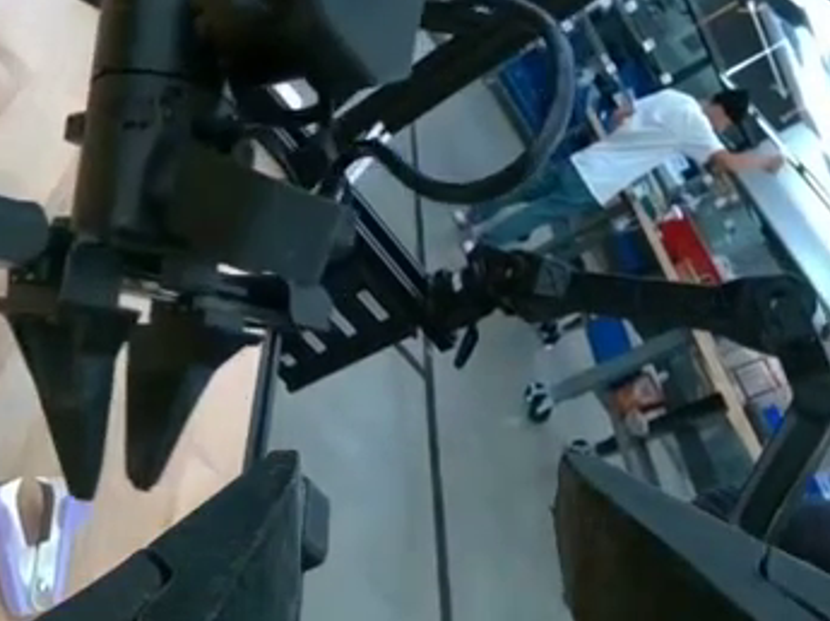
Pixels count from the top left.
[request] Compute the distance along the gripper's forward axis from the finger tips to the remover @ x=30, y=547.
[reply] 17.0 centimeters
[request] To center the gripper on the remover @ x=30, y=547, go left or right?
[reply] left
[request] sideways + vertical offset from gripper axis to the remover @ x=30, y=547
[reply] left by 14.1 centimeters, then down by 13.1 centimeters
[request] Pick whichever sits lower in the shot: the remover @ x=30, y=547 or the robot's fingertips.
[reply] the remover @ x=30, y=547
